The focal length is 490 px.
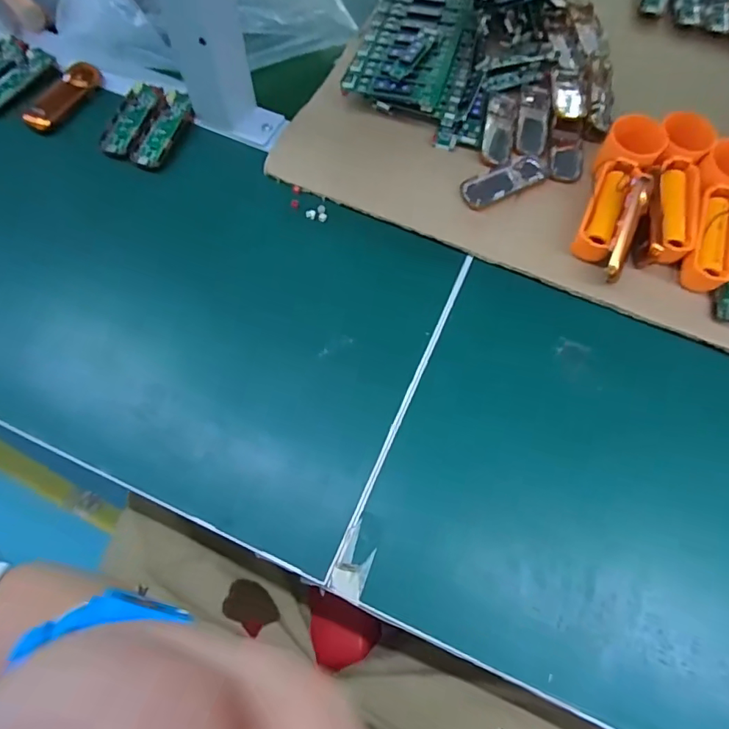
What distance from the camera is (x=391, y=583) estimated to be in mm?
309

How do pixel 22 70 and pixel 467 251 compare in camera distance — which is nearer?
pixel 467 251

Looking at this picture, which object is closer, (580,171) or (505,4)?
(580,171)

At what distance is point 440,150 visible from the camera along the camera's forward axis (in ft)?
1.41

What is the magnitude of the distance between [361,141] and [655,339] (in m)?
0.29

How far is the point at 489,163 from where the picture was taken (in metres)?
0.42

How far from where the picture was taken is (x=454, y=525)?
1.081 ft

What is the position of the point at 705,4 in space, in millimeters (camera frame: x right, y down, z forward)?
(360, -379, 511)

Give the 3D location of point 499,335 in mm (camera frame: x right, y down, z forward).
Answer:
(105, -23, 379)

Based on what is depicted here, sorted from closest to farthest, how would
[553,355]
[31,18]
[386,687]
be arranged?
[553,355] → [386,687] → [31,18]

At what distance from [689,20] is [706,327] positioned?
36.2 centimetres

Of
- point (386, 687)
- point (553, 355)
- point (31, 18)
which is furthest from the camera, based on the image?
point (31, 18)

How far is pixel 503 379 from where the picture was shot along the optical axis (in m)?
0.37

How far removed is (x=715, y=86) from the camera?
490mm

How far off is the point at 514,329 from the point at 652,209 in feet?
0.47

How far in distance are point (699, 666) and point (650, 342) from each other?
215mm

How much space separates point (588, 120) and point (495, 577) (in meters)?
0.40

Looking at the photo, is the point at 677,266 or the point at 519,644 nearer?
the point at 519,644

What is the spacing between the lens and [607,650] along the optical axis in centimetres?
29.6

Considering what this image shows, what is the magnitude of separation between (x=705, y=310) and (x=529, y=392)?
157 mm

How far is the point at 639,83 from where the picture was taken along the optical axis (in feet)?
1.64

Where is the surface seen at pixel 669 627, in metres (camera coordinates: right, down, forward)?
(0.192, 0.166, 0.306)

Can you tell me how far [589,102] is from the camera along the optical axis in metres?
0.43
